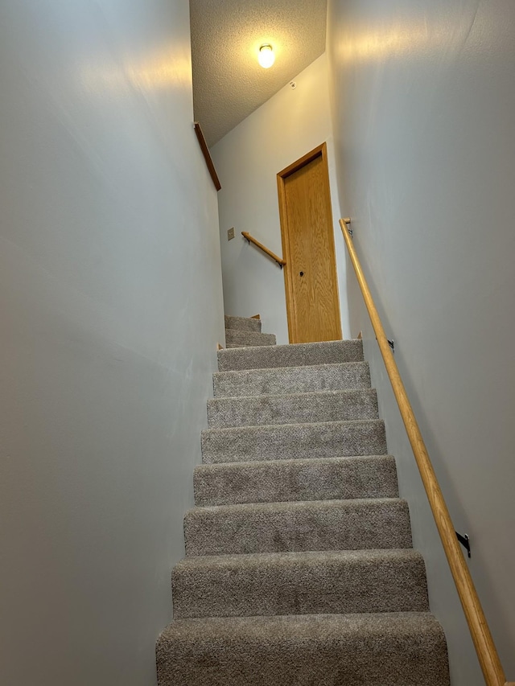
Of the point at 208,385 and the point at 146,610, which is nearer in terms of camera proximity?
the point at 146,610

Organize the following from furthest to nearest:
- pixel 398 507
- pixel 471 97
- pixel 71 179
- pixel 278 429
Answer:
pixel 278 429 → pixel 398 507 → pixel 71 179 → pixel 471 97

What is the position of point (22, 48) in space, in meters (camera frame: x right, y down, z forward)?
(-0.49, -0.61, 1.05)

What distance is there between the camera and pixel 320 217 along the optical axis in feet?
15.5

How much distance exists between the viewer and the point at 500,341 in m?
0.95

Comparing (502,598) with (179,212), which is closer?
(502,598)

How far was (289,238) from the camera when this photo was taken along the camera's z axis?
493 centimetres

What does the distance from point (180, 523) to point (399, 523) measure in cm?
87

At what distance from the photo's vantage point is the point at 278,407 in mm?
2719

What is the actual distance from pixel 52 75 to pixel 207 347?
1934mm

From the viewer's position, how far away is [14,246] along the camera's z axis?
37.4 inches

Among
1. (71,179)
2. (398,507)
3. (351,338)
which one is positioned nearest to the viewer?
(71,179)

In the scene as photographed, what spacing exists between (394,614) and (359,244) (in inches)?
75.2

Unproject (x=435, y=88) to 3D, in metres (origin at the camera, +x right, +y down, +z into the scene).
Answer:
(0.44, -0.62, 1.24)

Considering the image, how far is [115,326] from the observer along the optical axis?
4.89 ft

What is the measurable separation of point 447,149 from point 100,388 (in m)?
1.03

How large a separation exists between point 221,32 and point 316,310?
8.32ft

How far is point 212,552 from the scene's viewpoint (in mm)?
2074

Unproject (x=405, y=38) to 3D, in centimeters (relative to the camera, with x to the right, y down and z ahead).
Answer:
(44, -92, 152)

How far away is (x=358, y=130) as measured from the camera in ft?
8.67

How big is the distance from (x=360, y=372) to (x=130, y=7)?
2065mm

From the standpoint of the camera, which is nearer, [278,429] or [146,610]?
[146,610]

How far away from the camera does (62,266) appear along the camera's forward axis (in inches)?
45.6
